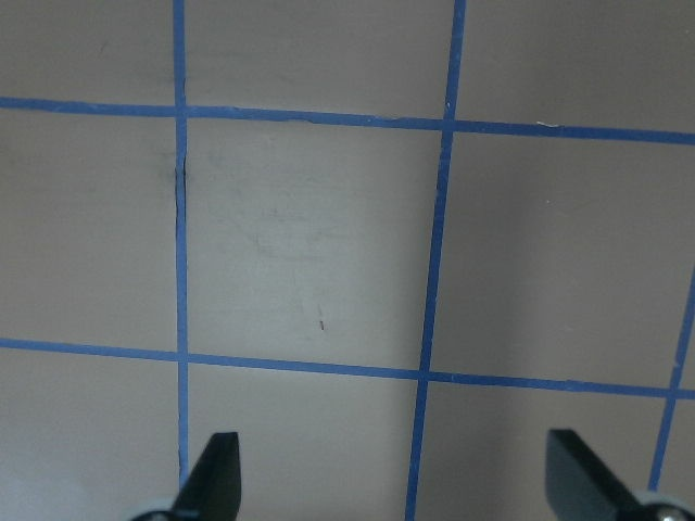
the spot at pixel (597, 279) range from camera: 18.3 inches
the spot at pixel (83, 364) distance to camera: 20.0 inches
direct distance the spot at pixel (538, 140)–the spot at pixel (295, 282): 10.0 inches
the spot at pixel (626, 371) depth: 18.9 inches
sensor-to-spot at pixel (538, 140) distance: 17.4 inches
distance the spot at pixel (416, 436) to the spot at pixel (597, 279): 9.1 inches
